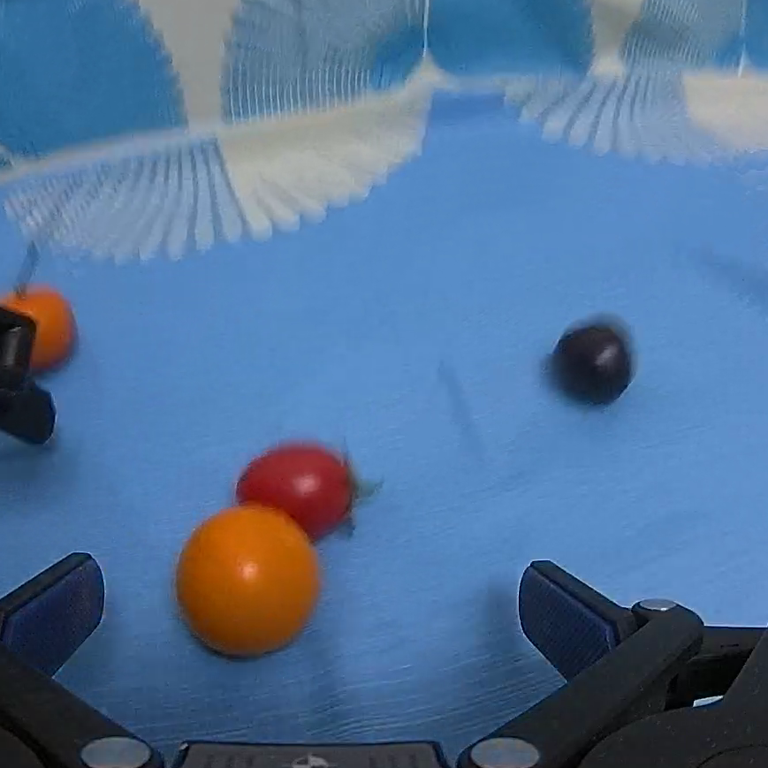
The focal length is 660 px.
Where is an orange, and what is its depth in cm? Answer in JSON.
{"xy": [247, 572], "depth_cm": 15.2}
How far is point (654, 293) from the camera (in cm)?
23.7
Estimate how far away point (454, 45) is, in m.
0.40
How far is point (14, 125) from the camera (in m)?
0.38
